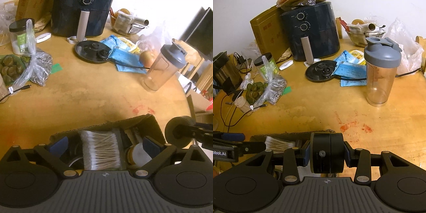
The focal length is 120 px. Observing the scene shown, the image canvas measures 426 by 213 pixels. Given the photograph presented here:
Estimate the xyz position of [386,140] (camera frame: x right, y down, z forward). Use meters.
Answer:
(0.154, 0.077, 0.247)

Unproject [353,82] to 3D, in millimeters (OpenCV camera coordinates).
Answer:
(104, -77, 370)

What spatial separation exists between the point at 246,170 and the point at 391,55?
0.28 meters

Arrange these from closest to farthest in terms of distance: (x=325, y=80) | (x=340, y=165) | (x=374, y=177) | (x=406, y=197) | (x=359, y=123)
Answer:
(x=406, y=197)
(x=340, y=165)
(x=374, y=177)
(x=359, y=123)
(x=325, y=80)

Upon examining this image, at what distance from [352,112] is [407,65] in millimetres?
269

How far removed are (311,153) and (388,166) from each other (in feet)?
0.24

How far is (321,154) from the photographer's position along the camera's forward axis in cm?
11.1

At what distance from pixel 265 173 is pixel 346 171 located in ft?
0.70

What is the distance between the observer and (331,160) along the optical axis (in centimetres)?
11.1

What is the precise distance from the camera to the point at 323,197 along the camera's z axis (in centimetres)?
4.4

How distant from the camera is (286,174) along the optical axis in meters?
0.06

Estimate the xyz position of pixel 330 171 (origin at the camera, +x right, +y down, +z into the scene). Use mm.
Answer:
(10, 66, 113)

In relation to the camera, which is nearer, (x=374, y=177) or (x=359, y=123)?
(x=374, y=177)

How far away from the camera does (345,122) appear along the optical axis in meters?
0.31

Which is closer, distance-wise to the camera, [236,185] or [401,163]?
[236,185]

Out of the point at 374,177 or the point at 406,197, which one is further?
the point at 374,177

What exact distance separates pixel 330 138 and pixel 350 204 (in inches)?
3.27

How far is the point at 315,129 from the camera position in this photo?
326 mm

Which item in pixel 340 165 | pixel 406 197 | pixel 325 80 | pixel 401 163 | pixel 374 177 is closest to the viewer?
pixel 406 197

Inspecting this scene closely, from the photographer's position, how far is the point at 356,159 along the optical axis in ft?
0.28

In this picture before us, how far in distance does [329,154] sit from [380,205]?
0.256 ft

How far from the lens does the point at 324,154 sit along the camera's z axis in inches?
4.35

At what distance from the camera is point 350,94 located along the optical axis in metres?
0.35
